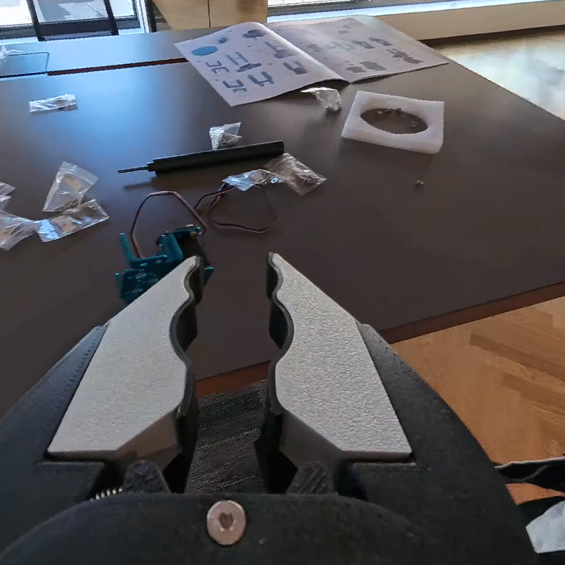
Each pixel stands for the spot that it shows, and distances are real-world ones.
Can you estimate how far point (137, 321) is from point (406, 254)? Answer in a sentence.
Taking depth into account, point (406, 254) and point (137, 321) are 281mm apart.

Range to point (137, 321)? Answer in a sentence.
The camera sees point (137, 321) at a depth of 91mm.

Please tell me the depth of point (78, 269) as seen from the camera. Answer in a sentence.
The depth of point (78, 269) is 270mm.

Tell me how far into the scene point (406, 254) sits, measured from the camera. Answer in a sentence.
Looking through the camera, point (406, 254) is about 325mm away.

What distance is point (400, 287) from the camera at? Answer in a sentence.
In camera coordinates, point (400, 287) has a depth of 298mm.

